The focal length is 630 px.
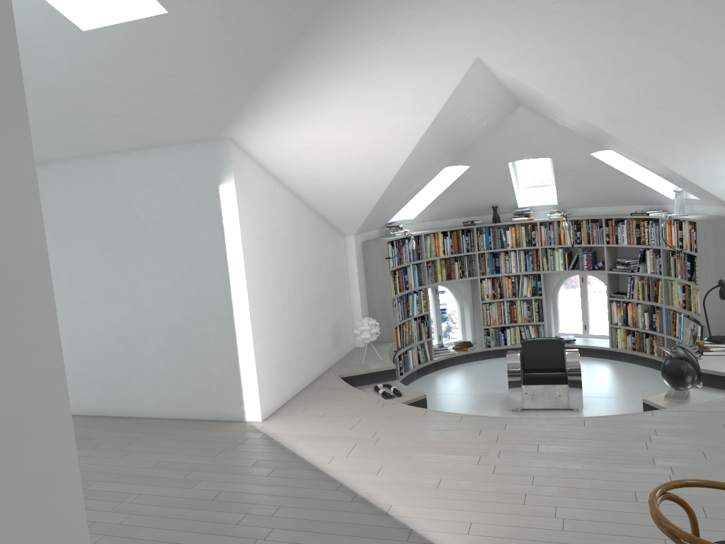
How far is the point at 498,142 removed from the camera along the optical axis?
8027 mm

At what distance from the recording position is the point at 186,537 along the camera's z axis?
392 centimetres

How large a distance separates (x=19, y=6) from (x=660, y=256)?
7.50m

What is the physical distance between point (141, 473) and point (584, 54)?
4490 mm

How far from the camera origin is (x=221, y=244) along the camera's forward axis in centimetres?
573

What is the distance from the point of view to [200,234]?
5.79 m

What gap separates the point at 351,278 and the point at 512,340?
9.82 feet

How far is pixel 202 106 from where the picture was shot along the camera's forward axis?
199 inches

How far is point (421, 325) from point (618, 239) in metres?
2.97

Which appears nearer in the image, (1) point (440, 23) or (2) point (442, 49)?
(1) point (440, 23)

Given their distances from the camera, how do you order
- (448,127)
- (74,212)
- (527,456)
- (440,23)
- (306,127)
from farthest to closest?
1. (74,212)
2. (448,127)
3. (306,127)
4. (527,456)
5. (440,23)

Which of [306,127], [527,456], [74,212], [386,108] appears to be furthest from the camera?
[74,212]

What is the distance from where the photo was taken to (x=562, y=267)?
9.28 metres

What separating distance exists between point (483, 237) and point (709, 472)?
5.60m

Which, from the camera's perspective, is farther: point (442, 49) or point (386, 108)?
point (386, 108)

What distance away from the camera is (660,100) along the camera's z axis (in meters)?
4.68

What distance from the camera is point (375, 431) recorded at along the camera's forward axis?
5331mm

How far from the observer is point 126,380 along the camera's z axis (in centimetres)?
628

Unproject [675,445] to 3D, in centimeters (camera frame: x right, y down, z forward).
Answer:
(226, 139, 454)

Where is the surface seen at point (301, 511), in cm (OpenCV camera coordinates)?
(-40, 169, 410)

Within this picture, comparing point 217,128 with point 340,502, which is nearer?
point 340,502

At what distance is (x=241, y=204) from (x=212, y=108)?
38.0 inches

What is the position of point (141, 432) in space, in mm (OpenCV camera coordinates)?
(-2061, 1669, 5845)
